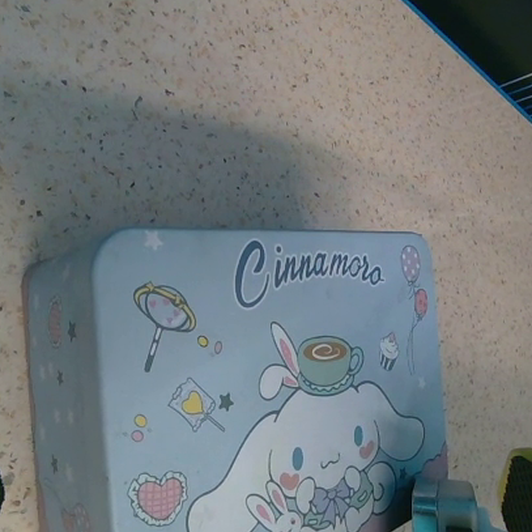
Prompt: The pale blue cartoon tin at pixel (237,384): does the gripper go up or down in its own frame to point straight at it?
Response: Down

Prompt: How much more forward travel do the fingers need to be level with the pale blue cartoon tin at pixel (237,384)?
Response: 6.7 cm

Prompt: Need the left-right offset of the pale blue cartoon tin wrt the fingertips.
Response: Left: 0.3 cm

